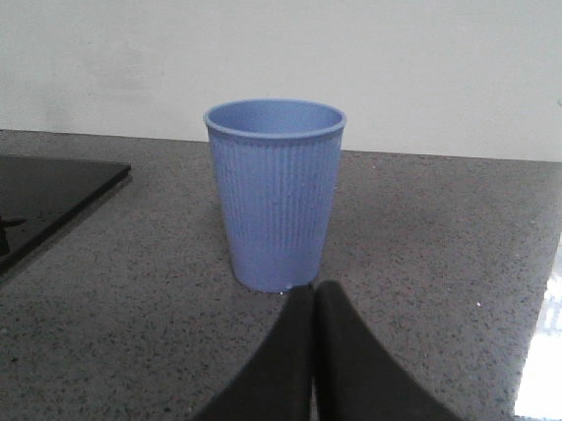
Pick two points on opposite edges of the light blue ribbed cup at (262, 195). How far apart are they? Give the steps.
Physical size ≈ 6.6 cm
Edges: (222, 203), (335, 182)
Apparent size = √((335 − 222)² + (203 − 182)²) = 115 px
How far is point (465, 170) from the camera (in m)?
0.503
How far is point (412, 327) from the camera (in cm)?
27.4
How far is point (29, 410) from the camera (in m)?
0.213
